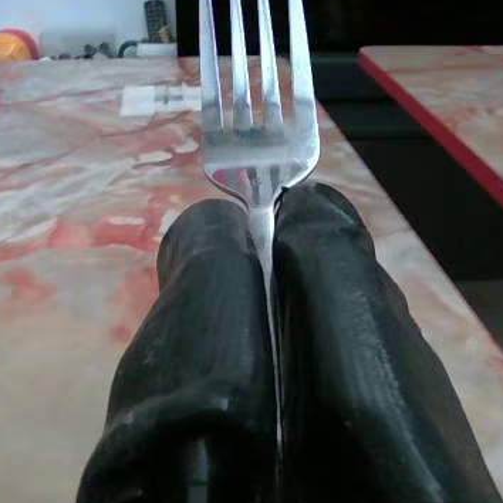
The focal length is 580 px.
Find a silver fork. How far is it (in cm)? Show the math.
Pixel: (253, 161)
Opposite edges: (203, 158), (318, 155)
Size in pixels = sqrt((318 - 203)^2 + (158 - 155)^2) = 115 px
Actual size ≈ 2.3 cm
Distance = focal length * actual size / size in pixels = 580 * 2.3 / 115 = 11.6 cm
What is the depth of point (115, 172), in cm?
46.4
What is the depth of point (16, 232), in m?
0.382
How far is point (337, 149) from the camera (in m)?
0.526
